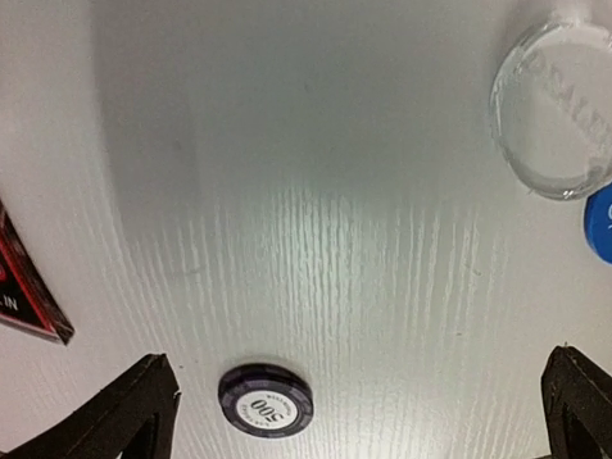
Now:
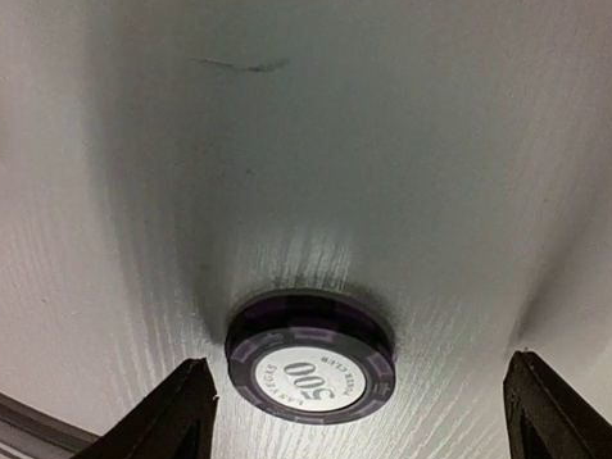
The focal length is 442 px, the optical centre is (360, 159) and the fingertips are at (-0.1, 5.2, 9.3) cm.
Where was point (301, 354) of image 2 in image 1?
[257, 396]
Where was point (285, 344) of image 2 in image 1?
[246, 391]
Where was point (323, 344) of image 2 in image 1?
[265, 388]
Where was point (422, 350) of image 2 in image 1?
[320, 382]
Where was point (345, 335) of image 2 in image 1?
[274, 381]
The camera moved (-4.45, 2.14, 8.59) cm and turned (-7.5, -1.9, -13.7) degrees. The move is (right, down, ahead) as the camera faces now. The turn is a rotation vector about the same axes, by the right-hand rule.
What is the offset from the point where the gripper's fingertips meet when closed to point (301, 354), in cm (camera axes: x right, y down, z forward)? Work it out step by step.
Same point in image 1: (257, 396)
Lens distortion: too large to triangulate
Estimated depth ≈ 9.1 cm
Right of the camera ≈ -1.3 cm
Down from the camera ≈ 4.3 cm
From the fingertips = (right, down, depth) − fingertips = (-1.3, 4.3, 9.1) − (-0.1, 5.2, 9.3) = (-1.2, -0.9, -0.2) cm
Is that point where the fingertips would close? yes
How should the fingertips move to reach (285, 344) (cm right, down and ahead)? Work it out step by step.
Same point in image 1: (246, 391)
Lens distortion: too large to triangulate
Estimated depth ≈ 8.9 cm
Right of the camera ≈ -1.6 cm
Down from the camera ≈ 4.0 cm
From the fingertips = (right, down, depth) − fingertips = (-1.6, 4.0, 8.9) − (-0.1, 5.2, 9.3) = (-1.5, -1.2, -0.4) cm
Is that point where the fingertips would close? maybe
